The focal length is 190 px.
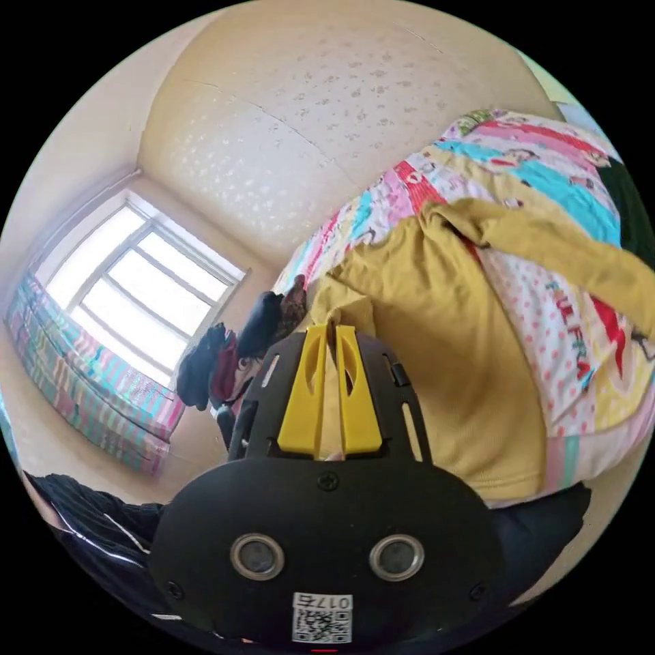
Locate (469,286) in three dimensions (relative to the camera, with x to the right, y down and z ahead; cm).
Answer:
(21.8, -7.2, 23.7)

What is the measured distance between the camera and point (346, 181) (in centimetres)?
123.8

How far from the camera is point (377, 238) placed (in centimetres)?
60.9

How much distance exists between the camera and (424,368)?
239 millimetres

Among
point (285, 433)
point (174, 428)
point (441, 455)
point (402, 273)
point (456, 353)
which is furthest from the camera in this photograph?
point (174, 428)

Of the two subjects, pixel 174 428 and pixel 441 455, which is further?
pixel 174 428

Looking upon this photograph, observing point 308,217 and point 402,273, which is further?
point 308,217

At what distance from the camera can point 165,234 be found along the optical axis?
1.524 metres

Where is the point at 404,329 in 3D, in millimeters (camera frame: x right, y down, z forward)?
(136, -8, 309)

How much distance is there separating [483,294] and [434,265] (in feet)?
0.471

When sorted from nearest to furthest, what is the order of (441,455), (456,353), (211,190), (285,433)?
(285,433) → (441,455) → (456,353) → (211,190)

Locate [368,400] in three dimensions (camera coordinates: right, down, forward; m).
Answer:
(0.017, 0.027, 0.073)

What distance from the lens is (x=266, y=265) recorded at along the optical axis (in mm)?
2117

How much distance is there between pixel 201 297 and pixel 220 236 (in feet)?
2.406

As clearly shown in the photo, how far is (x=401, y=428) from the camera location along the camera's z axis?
63 millimetres

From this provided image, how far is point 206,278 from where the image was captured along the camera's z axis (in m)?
1.871

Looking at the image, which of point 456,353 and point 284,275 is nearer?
point 456,353

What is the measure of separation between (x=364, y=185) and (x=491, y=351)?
159.8 cm

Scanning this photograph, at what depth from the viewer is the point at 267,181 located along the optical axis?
1.332 metres

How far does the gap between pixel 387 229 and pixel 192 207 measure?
229.5 centimetres

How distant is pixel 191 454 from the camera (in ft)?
3.759

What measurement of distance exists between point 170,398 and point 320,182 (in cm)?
205.5

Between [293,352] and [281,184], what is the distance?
184.2cm
